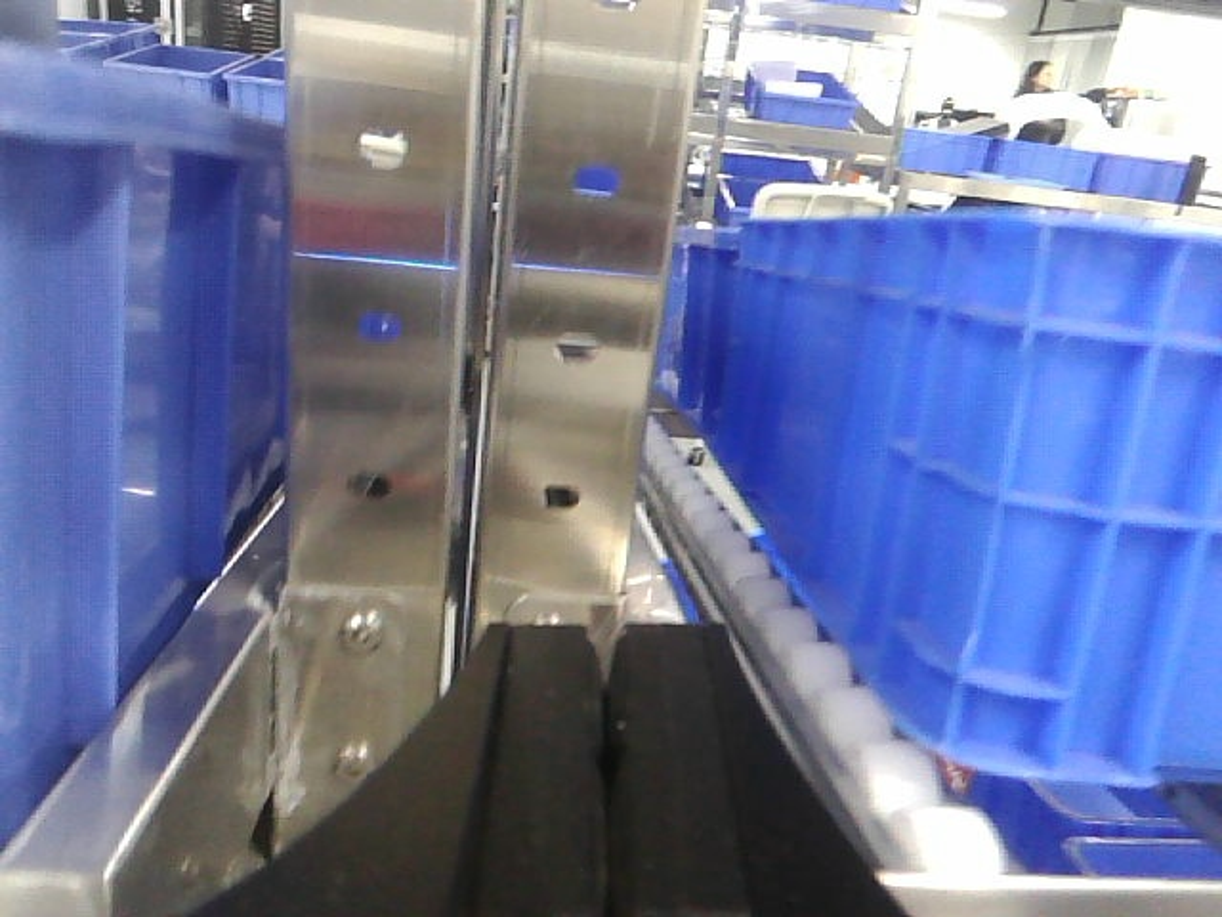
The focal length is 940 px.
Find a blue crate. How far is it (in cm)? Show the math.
Pixel: (991, 476)
Endpoints: (951, 213), (951, 757)
Size in pixels = 757 - 213 = 544 px
Actual size ≈ 16.1 cm
Depth = focal length * actual size / size in pixels = 940 * 16.1 / 544 = 27.8 cm
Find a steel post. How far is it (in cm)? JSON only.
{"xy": [545, 325], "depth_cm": 27.4}
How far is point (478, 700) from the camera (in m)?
0.092
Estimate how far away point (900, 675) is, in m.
0.306
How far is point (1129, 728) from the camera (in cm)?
27.5
